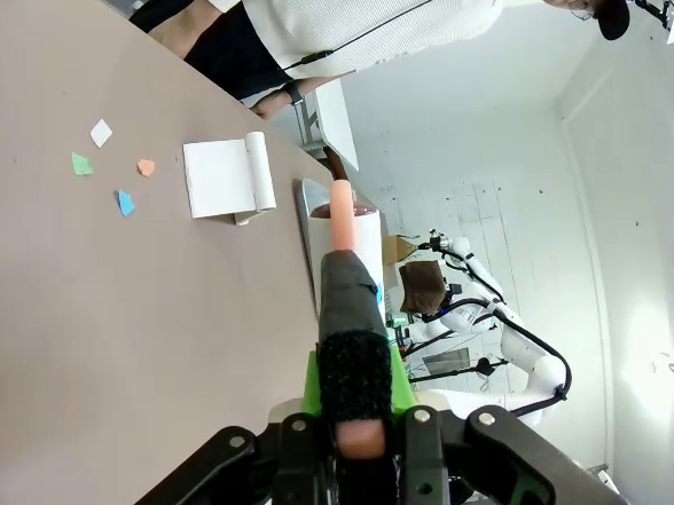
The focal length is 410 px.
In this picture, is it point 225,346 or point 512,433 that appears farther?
point 225,346

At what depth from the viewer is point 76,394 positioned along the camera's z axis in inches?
10.98

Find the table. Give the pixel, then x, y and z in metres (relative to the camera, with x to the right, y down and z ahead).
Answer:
[98,316], at (-0.214, 0.055, 0.325)

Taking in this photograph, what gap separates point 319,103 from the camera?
145.2cm

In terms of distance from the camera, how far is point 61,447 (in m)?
0.25

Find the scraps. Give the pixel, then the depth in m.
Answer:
(83, 165), 0.336 m

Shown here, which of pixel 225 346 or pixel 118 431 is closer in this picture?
pixel 118 431

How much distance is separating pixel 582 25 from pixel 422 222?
2549 millimetres

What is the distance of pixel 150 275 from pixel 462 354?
2870mm

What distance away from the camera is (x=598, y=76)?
260.3cm

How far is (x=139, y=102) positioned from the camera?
0.43m

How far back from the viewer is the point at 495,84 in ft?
11.40

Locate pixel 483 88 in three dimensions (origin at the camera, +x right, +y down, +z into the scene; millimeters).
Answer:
(1378, -1571, 3567)

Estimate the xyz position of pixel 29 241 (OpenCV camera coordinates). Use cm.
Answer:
(-24.4, -1.2, 26.5)

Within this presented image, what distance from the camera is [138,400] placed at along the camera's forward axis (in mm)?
348

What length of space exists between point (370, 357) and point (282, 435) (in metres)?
0.03

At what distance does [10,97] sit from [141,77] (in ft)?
0.69

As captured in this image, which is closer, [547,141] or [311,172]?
[311,172]

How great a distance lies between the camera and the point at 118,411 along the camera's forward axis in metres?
0.32
